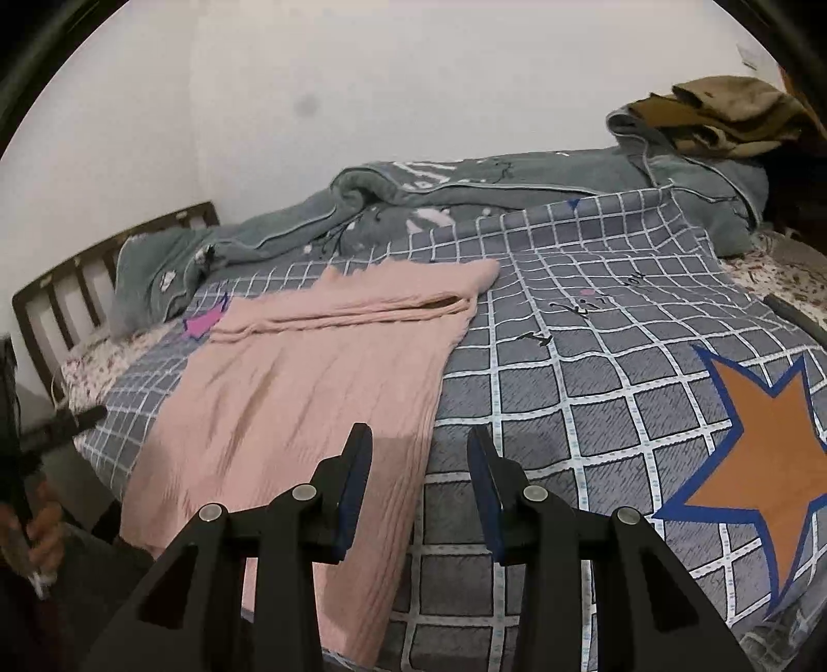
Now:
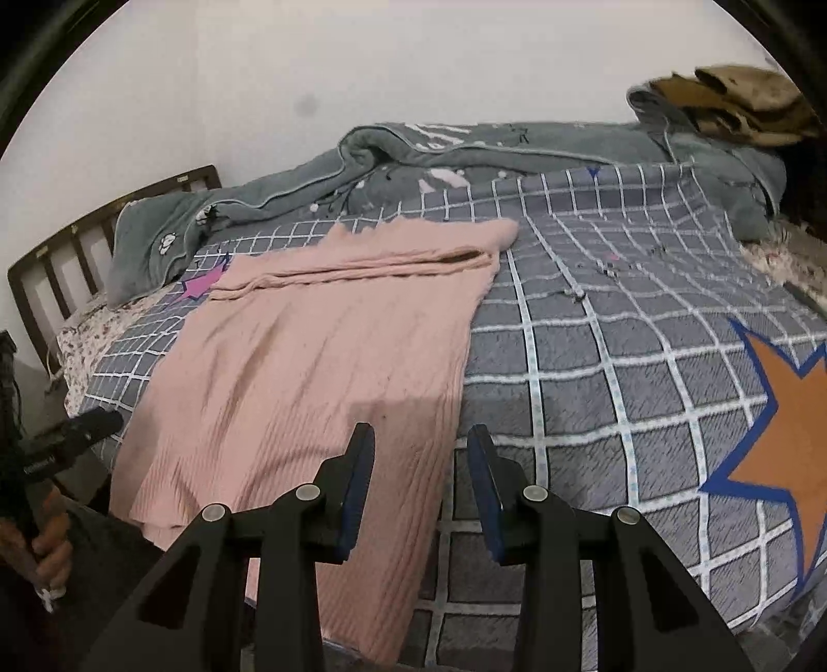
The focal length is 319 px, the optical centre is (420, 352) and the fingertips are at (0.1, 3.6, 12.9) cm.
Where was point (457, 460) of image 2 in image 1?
[426, 494]
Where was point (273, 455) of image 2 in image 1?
[270, 487]
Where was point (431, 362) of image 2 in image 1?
[407, 406]
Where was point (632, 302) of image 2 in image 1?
[598, 339]
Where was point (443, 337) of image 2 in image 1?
[418, 382]
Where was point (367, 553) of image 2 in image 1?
[350, 564]
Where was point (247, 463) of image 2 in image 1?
[249, 493]
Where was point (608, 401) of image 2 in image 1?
[564, 439]
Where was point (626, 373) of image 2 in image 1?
[583, 411]
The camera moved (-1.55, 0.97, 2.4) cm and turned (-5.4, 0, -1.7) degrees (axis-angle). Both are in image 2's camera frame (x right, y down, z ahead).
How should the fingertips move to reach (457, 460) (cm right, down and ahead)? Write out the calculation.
Match in image 1: (426, 494)
Lens distortion: small
Corrected for the turn = (426, 494) rotated by (5.4, 0, 1.7) degrees = (422, 459)
Parallax in x = 422 - 457 = -35 px
Pixels from centre = 422 - 420 = 2 px
Depth = (focal length * move right - pixels from centre * move ahead) / parallax = (319 * (-1.55) - 2 * 2.4) / (-35) = (-494.45 - 4.8) / (-35) = -499.25 / (-35) = 14.3 cm
Right of the camera: about 1.7 cm
Down from the camera: about 5.1 cm
From the fingertips = (right, down, depth) - fingertips = (1.7, 5.1, 14.3) - (0.1, 3.6, 12.9) = (1.6, 1.5, 1.4) cm
Is that point where the fingertips would close? maybe
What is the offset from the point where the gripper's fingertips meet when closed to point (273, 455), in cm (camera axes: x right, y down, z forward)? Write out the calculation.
Match in image 1: (270, 487)
Lens distortion: too large to triangulate
Depth by eye: about 14.9 cm
Right of the camera: about -7.7 cm
Down from the camera: about 5.4 cm
From the fingertips = (right, down, depth) - fingertips = (-7.7, 5.4, 14.9) - (0.1, 3.6, 12.9) = (-7.8, 1.8, 2.0) cm
Is that point where the fingertips would close? no
